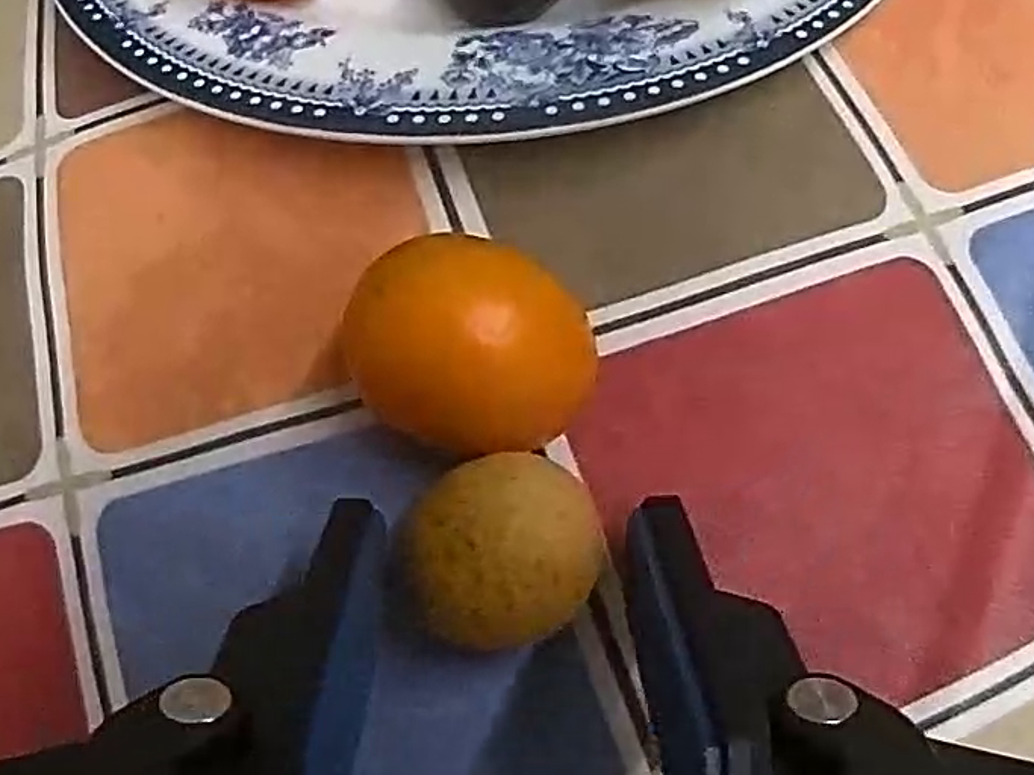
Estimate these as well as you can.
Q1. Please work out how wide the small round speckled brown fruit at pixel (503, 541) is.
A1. 3 centimetres

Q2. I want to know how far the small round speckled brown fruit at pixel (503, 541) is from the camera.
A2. 11 centimetres

